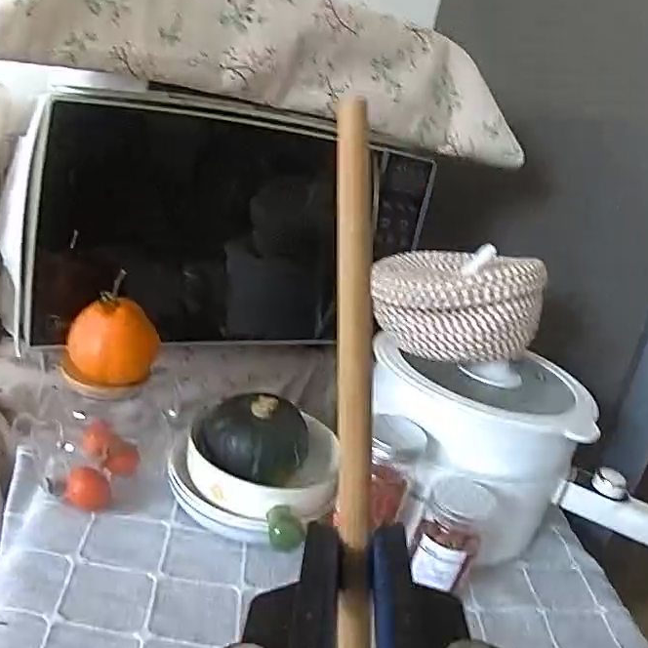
With the gripper at the image centre, which of its sides is less likely to bump the white pot @ (506, 425), right or left?
(1) left (2) right
Answer: 1
Would the microwave @ (192, 201) be on the right or left hand side of a person looking over the camera's shoulder?
(1) right (2) left
Answer: 2
